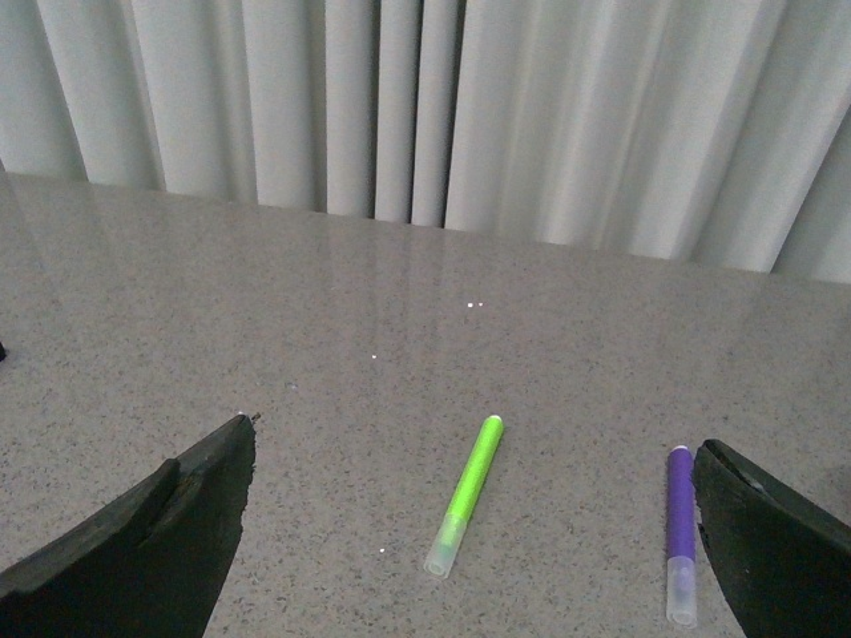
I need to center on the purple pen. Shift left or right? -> That's right.
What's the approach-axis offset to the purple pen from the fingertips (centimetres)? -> That'd be 9.5 centimeters.
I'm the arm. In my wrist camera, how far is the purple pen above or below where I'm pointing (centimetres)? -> 21.2 centimeters down in the tool frame.
